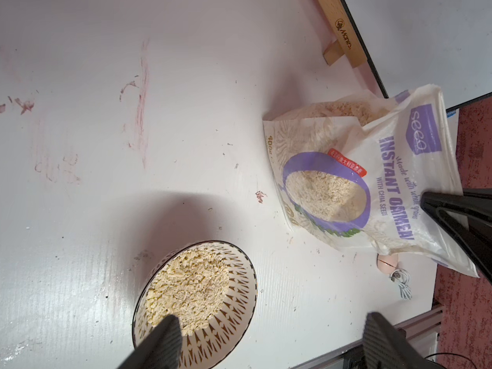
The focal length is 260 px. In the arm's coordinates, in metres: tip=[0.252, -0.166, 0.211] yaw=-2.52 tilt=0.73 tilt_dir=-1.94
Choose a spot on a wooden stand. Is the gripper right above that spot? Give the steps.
Wooden stand: pixel (330, 6)
Spot straight below the gripper: (149, 217)
Error right in the image: about 0.195 m
Error up in the image: about 0.218 m
Image right, in the arm's axes = (cos(yaw), sin(yaw)) = (cos(-2.52), sin(-2.52)) = (-0.813, -0.582)
Image up, in the arm's axes = (-sin(yaw), cos(yaw)) = (0.582, -0.813)
Move = error right * image right + error up * image up = 0.195 * (-0.813, -0.582) + 0.218 * (0.582, -0.813) = (-0.032, -0.291) m
Target = tip + move = (0.252, -0.166) + (-0.032, -0.291) = (0.220, -0.457) m
Length of the move = sqrt((-0.032)^2 + (-0.291)^2) = 0.293 m
Lined up (within 0.02 m)? 0.293 >= 0.02, so no
